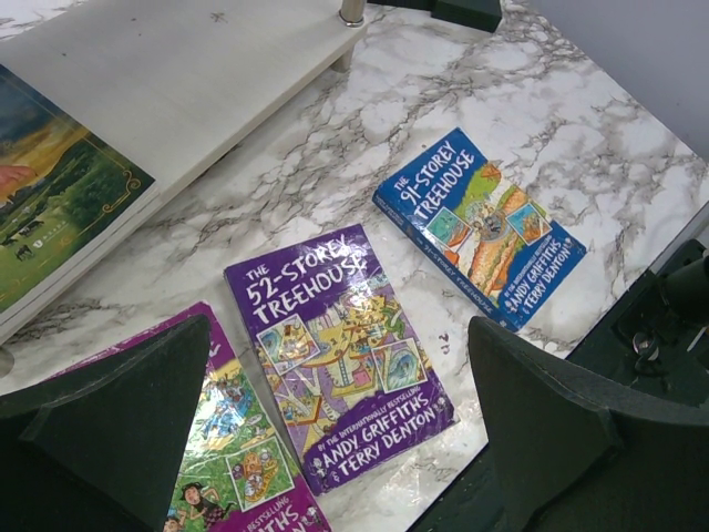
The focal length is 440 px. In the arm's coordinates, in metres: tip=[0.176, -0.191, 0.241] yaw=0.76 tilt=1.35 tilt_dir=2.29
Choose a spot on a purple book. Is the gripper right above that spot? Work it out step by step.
Purple book: pixel (239, 481)
Where the gripper would land: (291, 417)
Error right in the picture ≈ -0.034 m
Error up in the picture ≈ -0.045 m
Picture right, in the arm's axes = (cos(yaw), sin(yaw)) = (cos(0.76), sin(0.76)) = (0.725, 0.689)
Picture up, in the arm's axes = (-sin(yaw), cos(yaw)) = (-0.689, 0.725)
Move = error right × picture right + error up × picture up = -0.034 × (0.725, 0.689) + (-0.045) × (-0.689, 0.725) = (0.006, -0.056) m
Target = tip + move = (0.176, -0.191) + (0.006, -0.056) = (0.182, -0.247) m
Distance to move = √(0.006² + (-0.056)²) = 0.056 m
Lined up (within 0.02 m)? 0.056 ≥ 0.02, so no
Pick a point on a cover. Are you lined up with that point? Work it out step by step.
Cover: pixel (68, 183)
Where the gripper would land: (291, 417)
Error right in the picture ≈ -0.171 m
Error up in the picture ≈ 0.139 m
Picture right, in the arm's axes = (cos(yaw), sin(yaw)) = (cos(0.76), sin(0.76)) = (0.725, 0.689)
Picture up, in the arm's axes = (-sin(yaw), cos(yaw)) = (-0.689, 0.725)
Move = error right × picture right + error up × picture up = -0.171 × (0.725, 0.689) + 0.139 × (-0.689, 0.725) = (-0.220, -0.017) m
Target = tip + move = (0.176, -0.191) + (-0.220, -0.017) = (-0.044, -0.208) m
Distance to move = √((-0.220)² + (-0.017)²) = 0.221 m
Lined up (within 0.02 m)? 0.221 ≥ 0.02, so no
